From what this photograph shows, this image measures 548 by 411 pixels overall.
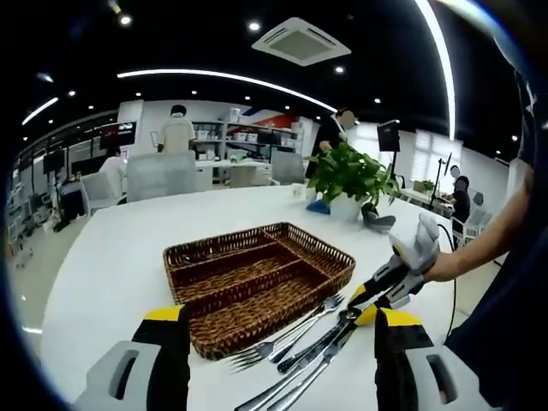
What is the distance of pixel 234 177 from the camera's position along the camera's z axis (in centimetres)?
324.5

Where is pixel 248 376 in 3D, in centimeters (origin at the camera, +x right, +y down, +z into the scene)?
(-4.6, 19.8, 16.7)

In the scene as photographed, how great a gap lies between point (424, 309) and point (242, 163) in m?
3.015

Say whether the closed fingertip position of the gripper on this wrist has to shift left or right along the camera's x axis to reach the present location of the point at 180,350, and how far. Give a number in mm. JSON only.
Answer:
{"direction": "left", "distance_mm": 49}

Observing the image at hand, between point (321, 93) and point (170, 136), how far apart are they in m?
3.783

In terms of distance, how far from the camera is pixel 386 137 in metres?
1.663

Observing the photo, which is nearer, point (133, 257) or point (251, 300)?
point (251, 300)

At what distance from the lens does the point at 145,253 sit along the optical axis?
36.7 cm

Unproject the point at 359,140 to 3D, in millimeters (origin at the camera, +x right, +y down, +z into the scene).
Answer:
(2302, -2538, 4844)

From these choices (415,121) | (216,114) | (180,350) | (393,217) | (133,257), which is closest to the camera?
(180,350)

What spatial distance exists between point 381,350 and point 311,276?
0.291 meters

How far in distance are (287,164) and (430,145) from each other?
4.143 m

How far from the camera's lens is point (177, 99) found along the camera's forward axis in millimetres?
3360

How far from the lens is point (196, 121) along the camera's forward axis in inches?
149.10

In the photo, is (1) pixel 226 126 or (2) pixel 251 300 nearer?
(2) pixel 251 300

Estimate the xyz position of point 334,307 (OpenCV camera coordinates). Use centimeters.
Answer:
(9.1, 15.5, 29.6)

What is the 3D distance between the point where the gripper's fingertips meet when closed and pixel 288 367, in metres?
0.158

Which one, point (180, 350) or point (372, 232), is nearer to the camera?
point (180, 350)

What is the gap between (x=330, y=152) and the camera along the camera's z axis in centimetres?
66.6

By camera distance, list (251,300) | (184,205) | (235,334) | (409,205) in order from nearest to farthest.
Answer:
(235,334) → (251,300) → (184,205) → (409,205)

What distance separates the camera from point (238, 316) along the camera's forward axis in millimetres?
259

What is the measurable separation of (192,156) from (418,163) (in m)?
4.983

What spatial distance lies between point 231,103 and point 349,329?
5609 millimetres

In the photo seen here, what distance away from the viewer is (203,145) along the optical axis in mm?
4223

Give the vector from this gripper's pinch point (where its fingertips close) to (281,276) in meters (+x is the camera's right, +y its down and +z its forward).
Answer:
(-0.004, 0.054, 0.214)

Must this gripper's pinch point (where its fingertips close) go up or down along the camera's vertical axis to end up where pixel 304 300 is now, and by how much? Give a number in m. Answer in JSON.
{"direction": "down", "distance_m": 0.071}

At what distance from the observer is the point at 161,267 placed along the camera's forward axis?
1.099 ft
